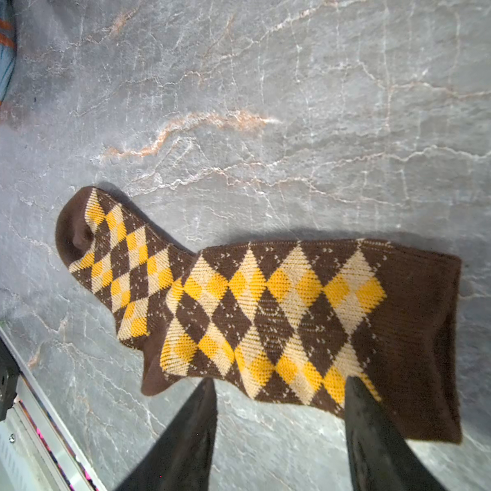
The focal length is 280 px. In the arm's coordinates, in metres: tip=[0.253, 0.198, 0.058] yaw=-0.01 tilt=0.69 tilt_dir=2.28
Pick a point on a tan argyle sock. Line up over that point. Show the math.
Tan argyle sock: pixel (280, 318)
Going straight down, the gripper lands at: (318, 359)
Gap right in the image ≈ -0.019 m
Gap up in the image ≈ 0.016 m
Image right, in the arm's axes = (cos(yaw), sin(yaw)) = (cos(-0.01), sin(-0.01)) = (1.000, -0.010)
Image up, in the arm's axes = (-sin(yaw), cos(yaw)) = (0.010, 1.000)
Move = gap right × image right + gap up × image up = -0.019 × (1.000, -0.010) + 0.016 × (0.010, 1.000) = (-0.019, 0.016) m
Target = tip + move = (0.253, 0.198) + (-0.019, 0.016) = (0.234, 0.214) m
Length of the move = √((-0.019)² + 0.016²) = 0.025 m
Lined up before the move (within 0.02 m)? 0.025 ≥ 0.02, so no
